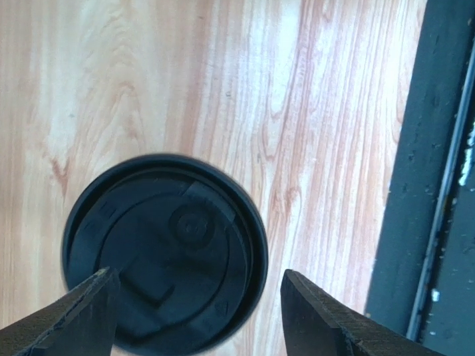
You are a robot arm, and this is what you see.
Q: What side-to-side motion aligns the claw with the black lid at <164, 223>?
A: left by 0.014 m
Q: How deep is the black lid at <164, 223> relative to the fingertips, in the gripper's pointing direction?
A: 0.027 m
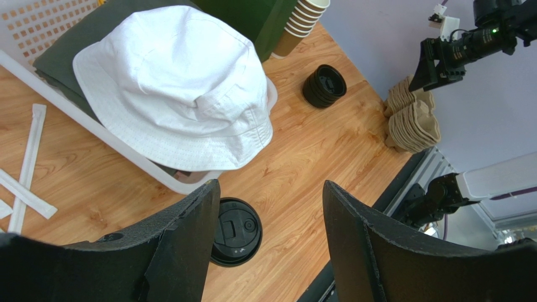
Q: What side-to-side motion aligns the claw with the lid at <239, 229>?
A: left by 0.042 m
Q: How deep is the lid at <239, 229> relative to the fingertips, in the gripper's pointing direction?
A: 0.068 m
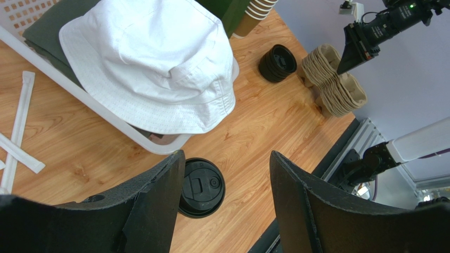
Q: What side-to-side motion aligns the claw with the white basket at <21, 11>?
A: left by 0.327 m
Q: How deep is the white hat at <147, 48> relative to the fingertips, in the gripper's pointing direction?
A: 0.186 m
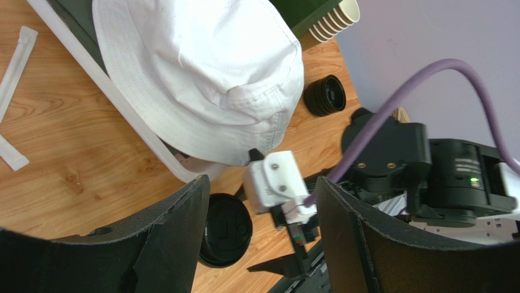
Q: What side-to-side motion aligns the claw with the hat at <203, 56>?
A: left by 0.059 m
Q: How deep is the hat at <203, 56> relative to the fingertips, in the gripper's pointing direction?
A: 0.152 m
